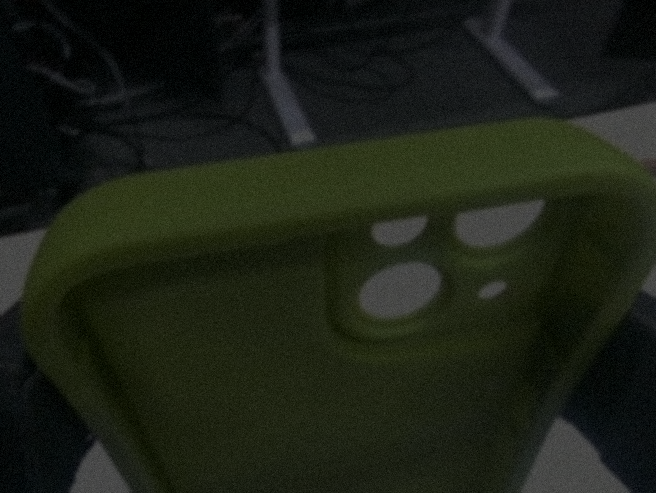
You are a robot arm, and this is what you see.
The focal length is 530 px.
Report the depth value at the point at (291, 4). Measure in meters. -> 1.855
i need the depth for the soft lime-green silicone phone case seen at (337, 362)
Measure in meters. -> 0.083
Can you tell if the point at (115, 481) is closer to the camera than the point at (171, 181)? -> No.
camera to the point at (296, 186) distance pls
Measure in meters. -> 0.059
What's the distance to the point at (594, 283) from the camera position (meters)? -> 0.076
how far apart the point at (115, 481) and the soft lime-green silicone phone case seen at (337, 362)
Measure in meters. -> 0.225
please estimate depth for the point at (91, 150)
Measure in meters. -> 1.414
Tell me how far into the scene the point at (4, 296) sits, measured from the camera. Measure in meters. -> 0.337
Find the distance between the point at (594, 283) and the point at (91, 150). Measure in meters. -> 1.531
